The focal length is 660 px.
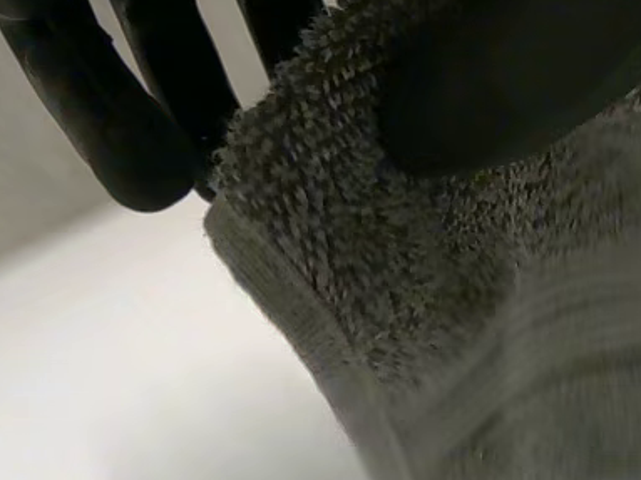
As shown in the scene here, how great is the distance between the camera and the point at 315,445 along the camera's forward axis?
0.288m

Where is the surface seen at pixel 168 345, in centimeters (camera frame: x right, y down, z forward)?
(-9.1, 6.3, 39.9)

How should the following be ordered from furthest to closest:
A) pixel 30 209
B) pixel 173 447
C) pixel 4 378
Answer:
pixel 30 209 → pixel 4 378 → pixel 173 447

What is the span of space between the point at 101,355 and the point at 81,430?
71 mm

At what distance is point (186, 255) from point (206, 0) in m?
0.316

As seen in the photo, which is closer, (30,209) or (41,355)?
(41,355)

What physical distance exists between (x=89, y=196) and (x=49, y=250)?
0.243ft

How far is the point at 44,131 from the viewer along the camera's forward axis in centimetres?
63.8

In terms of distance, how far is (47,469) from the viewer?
0.334 meters

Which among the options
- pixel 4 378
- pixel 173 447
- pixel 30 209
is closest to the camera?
pixel 173 447

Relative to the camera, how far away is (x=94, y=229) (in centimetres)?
64.3

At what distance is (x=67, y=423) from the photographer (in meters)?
0.363

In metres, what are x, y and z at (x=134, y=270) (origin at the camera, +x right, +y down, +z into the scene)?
(-0.145, 0.023, 0.518)

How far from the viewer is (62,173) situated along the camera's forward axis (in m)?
0.658

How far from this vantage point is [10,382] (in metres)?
0.426

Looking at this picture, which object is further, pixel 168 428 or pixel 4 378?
pixel 4 378

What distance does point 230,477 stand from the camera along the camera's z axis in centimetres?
28.7

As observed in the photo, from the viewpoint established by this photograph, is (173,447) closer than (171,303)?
Yes

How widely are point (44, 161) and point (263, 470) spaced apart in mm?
472

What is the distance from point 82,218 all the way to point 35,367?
274 mm

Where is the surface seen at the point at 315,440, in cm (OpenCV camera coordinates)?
(-0.2, 8.7, 29.0)

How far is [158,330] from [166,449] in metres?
0.115

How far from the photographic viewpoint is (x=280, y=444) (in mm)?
295
